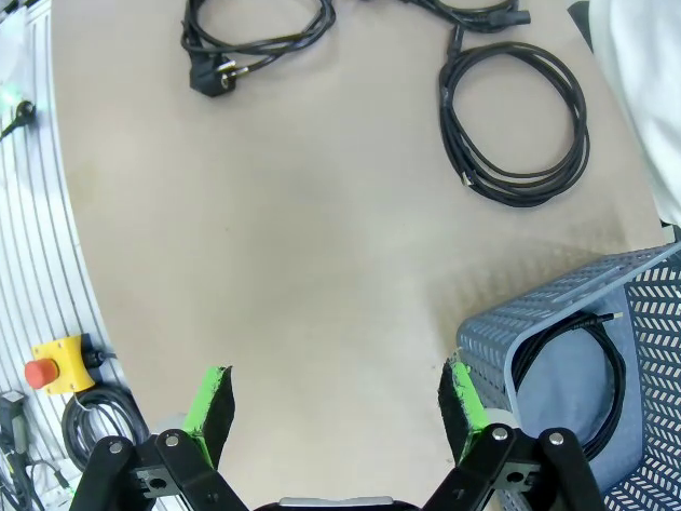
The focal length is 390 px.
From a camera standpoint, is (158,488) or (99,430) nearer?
(158,488)

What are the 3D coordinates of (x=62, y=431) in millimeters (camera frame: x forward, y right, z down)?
(433, -415, 259)

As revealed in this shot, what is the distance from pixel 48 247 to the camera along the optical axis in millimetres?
465

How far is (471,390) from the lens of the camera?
12.0 cm

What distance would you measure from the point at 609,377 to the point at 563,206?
190 mm

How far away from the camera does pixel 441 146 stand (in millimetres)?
339

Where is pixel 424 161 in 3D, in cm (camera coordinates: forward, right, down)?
(33.8, 7.5, -8.4)

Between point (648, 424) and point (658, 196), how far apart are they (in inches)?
10.50

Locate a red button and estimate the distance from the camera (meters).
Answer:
(49, 365), 0.391 meters

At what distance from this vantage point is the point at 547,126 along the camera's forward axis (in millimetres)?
343

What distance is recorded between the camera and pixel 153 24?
33.5 centimetres

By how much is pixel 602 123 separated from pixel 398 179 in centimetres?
25.0

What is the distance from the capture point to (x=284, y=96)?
0.336 meters

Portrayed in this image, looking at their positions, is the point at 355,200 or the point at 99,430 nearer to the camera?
the point at 355,200

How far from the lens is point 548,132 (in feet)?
1.125

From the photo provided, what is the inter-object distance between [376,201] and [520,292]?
6.27 inches

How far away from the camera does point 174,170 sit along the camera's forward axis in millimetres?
332

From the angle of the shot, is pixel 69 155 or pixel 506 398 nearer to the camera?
pixel 506 398
